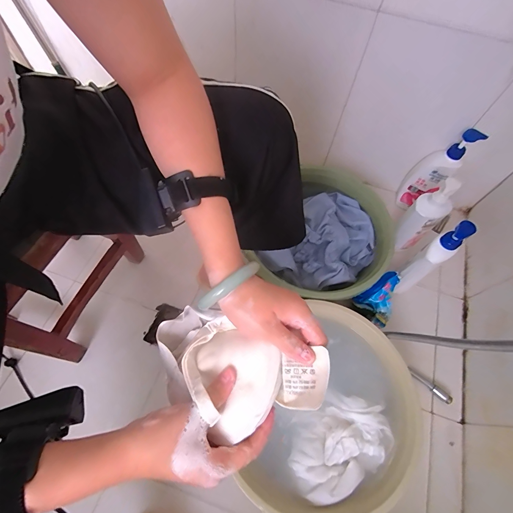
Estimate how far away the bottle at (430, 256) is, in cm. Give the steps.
Opposite edges: (393, 292), (473, 222)
True size ≈ 23.7 cm
Size in the image = √((473 - 393)² + (292 - 222)²) = 106 px
Focal length ≈ 290 px
Distance = focal length × true size / size in the image = 290 × 23.7 / 106 = 64.8 cm
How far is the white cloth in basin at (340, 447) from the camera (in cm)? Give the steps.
Opposite edges: (330, 389), (330, 504)
True size ≈ 20.5 cm
Size in the image = 504 - 389 = 115 px
Distance = focal length × true size / size in the image = 290 × 20.5 / 115 = 51.7 cm
